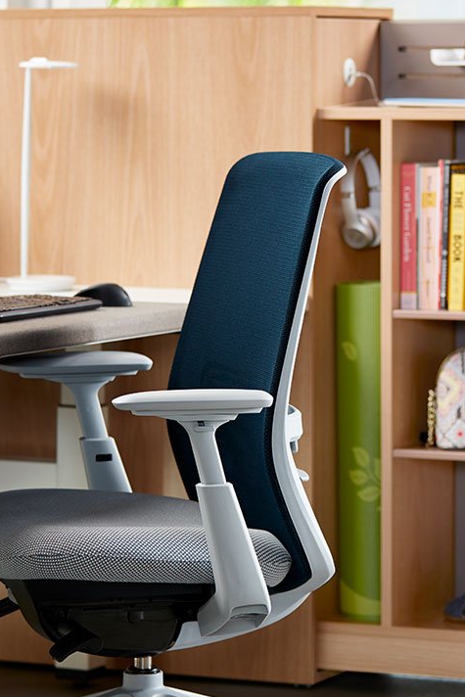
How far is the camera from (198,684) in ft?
19.8

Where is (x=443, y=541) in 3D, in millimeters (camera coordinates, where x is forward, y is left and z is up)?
(6314, -440, -402)

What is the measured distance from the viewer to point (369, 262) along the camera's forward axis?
20.6 feet

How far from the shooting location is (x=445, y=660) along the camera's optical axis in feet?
19.3

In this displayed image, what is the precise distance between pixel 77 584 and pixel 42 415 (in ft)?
6.42

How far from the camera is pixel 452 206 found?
19.2 ft

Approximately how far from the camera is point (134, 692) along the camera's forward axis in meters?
4.69

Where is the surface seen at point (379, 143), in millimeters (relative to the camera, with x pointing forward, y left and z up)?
(6156, -298, 417)

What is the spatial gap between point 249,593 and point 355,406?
5.52 ft

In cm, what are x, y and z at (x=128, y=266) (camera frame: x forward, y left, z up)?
(618, 21, 17)

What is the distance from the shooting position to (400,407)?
5961 millimetres

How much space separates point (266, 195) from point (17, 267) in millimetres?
1616

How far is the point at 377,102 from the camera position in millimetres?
6223

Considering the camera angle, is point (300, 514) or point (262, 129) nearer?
point (300, 514)

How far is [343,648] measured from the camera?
5961 millimetres

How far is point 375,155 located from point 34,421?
0.90 meters

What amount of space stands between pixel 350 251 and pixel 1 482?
0.85 m

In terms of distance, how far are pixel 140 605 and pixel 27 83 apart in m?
1.94

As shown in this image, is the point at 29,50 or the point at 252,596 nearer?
the point at 252,596

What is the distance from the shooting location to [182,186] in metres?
6.09

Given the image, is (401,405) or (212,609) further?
(401,405)
